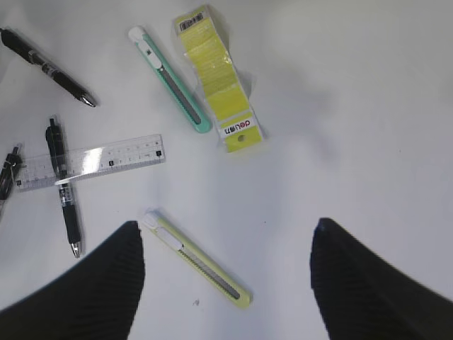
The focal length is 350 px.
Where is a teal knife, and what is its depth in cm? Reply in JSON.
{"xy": [194, 113], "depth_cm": 33.9}
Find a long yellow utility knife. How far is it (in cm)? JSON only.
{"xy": [153, 222], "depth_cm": 33.7}
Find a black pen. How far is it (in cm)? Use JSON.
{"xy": [11, 40], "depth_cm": 38.0}
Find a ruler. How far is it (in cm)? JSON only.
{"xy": [142, 151], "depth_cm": 35.4}
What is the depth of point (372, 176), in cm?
31.2
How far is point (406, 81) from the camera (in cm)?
31.0
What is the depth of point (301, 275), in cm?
32.0
